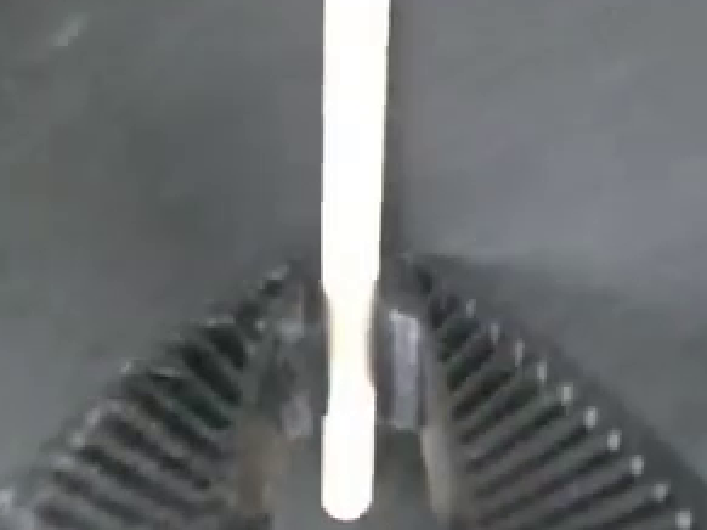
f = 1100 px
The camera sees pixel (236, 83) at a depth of 0.108 meters.
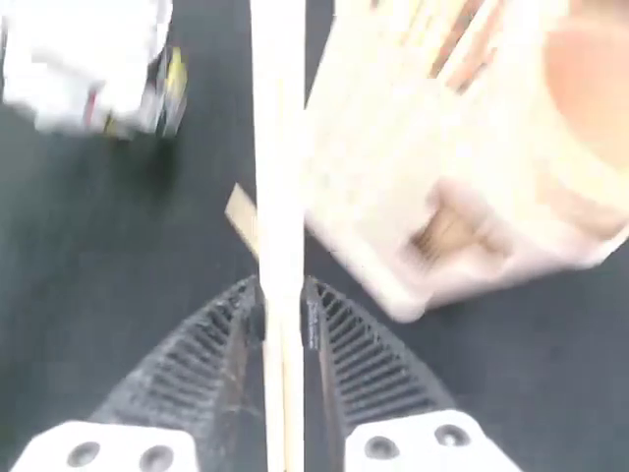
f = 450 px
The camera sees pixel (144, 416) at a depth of 0.080 meters.
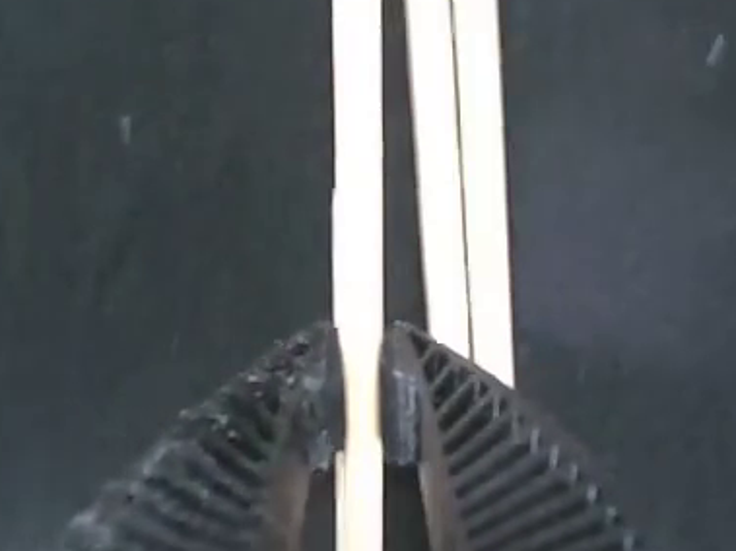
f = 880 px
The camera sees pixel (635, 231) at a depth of 0.130 meters.
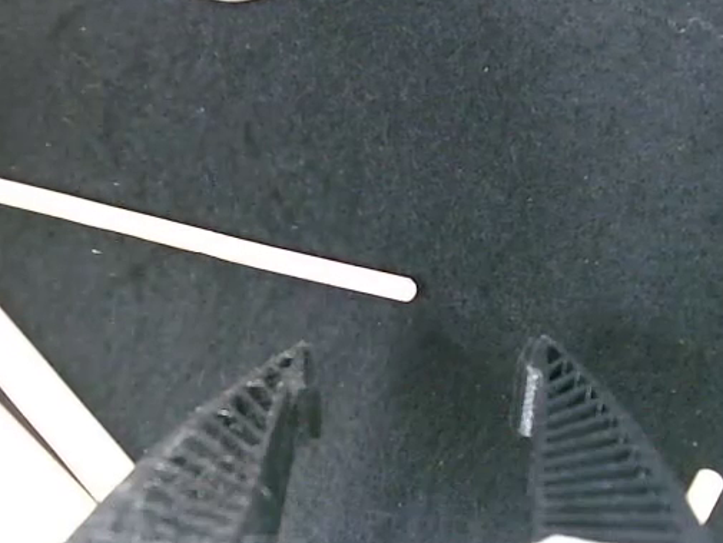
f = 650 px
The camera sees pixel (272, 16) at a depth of 0.166 meters.
